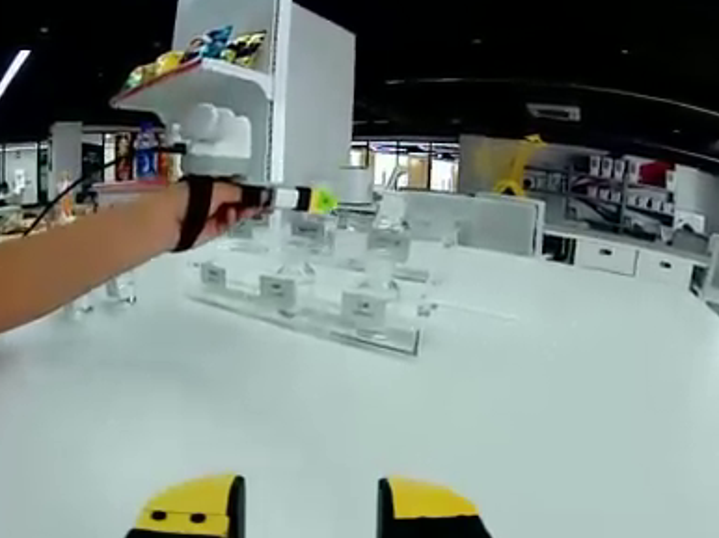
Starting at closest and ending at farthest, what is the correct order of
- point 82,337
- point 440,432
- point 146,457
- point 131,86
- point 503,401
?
point 146,457
point 440,432
point 503,401
point 82,337
point 131,86

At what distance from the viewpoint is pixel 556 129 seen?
5408 millimetres

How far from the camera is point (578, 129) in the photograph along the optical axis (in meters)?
5.254

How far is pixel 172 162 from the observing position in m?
1.059

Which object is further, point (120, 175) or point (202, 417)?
point (120, 175)

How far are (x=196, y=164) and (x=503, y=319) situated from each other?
0.424 m

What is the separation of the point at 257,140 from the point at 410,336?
3.548 feet

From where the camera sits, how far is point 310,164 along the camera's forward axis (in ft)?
10.731

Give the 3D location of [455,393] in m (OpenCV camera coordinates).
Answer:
(0.082, 0.103, 0.311)

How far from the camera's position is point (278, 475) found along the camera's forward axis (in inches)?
7.93

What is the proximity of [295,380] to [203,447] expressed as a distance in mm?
111

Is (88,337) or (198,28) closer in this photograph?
(88,337)

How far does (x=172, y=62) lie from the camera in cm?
115.7

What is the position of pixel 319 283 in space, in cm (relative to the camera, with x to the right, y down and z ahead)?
(-4.4, 1.6, 43.2)

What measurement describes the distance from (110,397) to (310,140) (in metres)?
3.227

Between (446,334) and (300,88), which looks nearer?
(446,334)

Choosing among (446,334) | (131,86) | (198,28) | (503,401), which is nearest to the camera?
(503,401)

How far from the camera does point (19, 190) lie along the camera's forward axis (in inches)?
180.52

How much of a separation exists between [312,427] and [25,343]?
0.332 metres

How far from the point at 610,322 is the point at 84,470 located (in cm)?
65.7

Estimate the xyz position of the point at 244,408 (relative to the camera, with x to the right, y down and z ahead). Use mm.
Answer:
(-82, 102, 266)

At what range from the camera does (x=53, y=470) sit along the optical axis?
0.158 m

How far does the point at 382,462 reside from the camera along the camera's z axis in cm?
22.2
